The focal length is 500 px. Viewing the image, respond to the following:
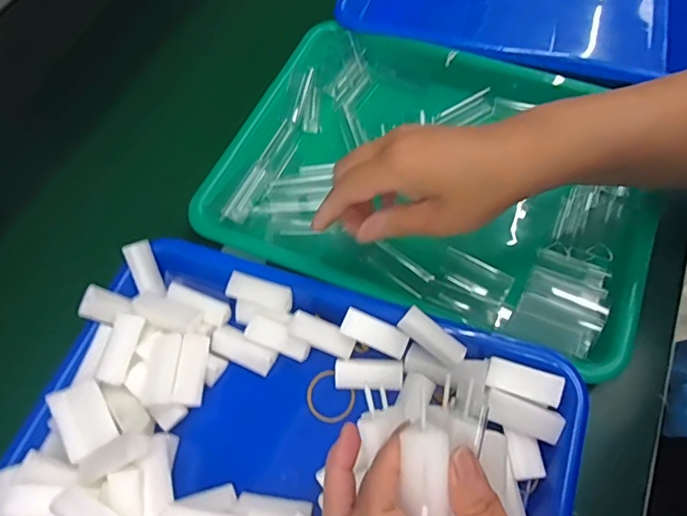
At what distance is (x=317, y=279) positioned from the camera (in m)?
0.36

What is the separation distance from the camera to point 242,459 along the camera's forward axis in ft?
1.09

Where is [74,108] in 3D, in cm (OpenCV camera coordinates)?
(-50.7, -28.3, 97.9)

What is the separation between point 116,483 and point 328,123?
1.034 ft

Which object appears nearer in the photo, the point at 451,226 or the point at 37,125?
the point at 451,226

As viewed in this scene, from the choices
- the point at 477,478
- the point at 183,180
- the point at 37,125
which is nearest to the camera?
the point at 477,478

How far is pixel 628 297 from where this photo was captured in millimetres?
336

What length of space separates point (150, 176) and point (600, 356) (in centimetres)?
96.4

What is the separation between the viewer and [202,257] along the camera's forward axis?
1.253 feet

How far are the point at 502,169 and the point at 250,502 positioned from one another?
0.25 m

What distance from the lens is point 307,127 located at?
1.490 ft

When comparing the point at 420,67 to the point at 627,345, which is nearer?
the point at 627,345

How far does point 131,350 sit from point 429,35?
532 mm

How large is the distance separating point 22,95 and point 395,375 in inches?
36.19

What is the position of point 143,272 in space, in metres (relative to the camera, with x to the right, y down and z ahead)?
(-0.144, 0.011, 0.371)

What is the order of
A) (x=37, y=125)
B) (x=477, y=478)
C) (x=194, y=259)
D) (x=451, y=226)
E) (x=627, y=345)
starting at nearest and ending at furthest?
1. (x=477, y=478)
2. (x=451, y=226)
3. (x=627, y=345)
4. (x=194, y=259)
5. (x=37, y=125)

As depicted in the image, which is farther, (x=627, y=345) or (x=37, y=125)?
(x=37, y=125)

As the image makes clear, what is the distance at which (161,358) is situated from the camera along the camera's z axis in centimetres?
33.9

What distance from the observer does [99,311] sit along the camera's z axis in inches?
13.83

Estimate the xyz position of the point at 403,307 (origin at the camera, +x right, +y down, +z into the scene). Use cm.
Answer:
(4.2, 3.3, 33.9)

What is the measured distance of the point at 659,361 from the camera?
13.30 inches

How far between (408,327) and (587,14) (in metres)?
0.49

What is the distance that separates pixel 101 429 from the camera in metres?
0.32
